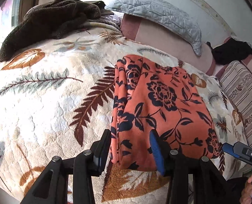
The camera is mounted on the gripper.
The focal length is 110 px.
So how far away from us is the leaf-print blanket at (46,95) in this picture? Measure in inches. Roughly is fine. Approximately 6 inches
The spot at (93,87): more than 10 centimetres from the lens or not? Yes
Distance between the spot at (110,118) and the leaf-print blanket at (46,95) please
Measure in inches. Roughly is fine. Approximately 5 inches
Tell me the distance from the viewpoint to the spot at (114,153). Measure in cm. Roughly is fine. Approximately 13 centimetres
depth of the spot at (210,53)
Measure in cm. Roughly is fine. Approximately 60 centimetres
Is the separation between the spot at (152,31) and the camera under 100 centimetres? Yes
